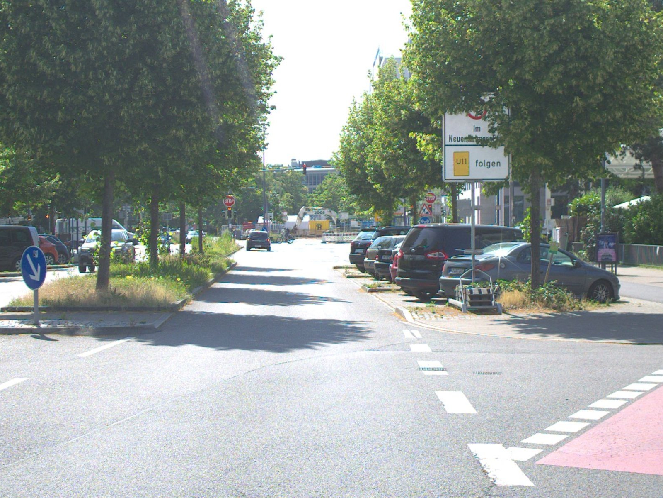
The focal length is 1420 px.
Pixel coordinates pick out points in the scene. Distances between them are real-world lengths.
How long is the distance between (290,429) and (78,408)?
2092 mm

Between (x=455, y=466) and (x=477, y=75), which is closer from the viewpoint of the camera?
(x=455, y=466)

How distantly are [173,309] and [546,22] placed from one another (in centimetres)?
823

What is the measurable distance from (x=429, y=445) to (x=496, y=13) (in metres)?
15.6

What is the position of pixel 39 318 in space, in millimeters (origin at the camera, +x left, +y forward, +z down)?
(4261, 20663, 1005)

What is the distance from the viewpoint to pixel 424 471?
29.3 feet

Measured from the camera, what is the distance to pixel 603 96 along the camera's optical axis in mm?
24846

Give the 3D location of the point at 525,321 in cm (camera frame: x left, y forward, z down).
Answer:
(-321, 2357, 119)

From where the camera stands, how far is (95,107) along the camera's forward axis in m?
24.9

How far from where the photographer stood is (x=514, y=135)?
25761 millimetres

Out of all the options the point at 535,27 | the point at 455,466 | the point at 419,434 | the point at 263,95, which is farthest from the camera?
the point at 263,95

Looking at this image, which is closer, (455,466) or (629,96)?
(455,466)

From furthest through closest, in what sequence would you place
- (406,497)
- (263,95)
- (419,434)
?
(263,95), (419,434), (406,497)

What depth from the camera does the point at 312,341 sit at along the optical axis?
19279 mm

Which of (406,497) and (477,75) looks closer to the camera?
(406,497)

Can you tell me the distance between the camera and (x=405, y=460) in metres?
9.46

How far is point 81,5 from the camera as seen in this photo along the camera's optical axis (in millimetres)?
24302

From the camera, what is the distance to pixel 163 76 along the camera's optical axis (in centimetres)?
2419

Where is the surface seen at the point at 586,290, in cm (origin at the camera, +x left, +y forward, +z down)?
(-517, 2894, 84)

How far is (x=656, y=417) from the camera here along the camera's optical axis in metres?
11.4

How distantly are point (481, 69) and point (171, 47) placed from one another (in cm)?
554

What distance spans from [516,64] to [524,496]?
57.2 ft

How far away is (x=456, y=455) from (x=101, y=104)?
17.1 meters
